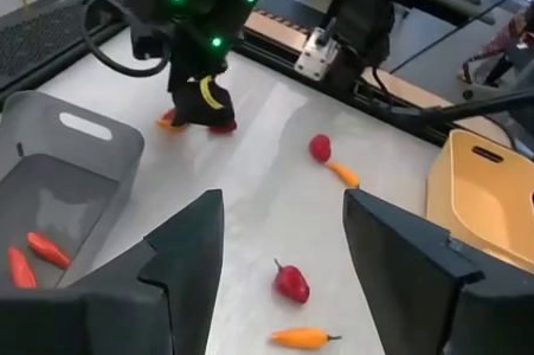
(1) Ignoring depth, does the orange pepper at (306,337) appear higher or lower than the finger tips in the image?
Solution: Lower
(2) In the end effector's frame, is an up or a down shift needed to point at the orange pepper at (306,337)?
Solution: Down
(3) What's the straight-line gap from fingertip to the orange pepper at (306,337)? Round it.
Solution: Approx. 29 cm
